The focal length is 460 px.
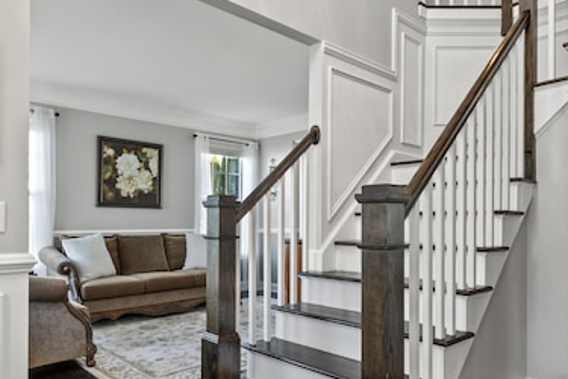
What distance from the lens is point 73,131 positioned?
5.78 meters

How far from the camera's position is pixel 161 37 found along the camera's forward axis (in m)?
4.04

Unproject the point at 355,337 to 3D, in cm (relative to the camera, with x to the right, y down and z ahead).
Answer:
(36, 75, 229)

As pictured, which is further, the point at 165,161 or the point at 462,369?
the point at 165,161

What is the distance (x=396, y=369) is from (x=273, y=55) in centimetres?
344

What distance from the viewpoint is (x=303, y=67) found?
479 cm

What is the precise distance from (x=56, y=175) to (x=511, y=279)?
5.04 m

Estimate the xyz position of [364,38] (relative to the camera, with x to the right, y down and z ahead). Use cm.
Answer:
(56, -104, 327)

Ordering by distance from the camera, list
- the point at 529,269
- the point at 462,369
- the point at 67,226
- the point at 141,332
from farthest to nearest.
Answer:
the point at 67,226 > the point at 141,332 > the point at 529,269 > the point at 462,369

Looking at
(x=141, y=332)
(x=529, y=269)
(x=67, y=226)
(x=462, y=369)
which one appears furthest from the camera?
(x=67, y=226)

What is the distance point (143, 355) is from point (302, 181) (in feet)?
6.57

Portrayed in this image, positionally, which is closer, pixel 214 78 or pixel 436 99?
pixel 436 99

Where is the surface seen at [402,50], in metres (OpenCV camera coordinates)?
(0.89, -1.03, 3.54)

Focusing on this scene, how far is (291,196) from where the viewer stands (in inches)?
113

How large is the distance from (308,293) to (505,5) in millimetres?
2428

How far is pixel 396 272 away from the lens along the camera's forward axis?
164 centimetres

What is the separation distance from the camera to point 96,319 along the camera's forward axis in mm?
4686

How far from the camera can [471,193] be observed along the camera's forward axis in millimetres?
2301

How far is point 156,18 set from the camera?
3.68 metres

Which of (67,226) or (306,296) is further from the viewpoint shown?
(67,226)

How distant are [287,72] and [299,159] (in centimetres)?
230

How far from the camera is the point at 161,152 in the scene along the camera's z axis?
6.53 metres

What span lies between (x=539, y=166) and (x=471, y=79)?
1.13m
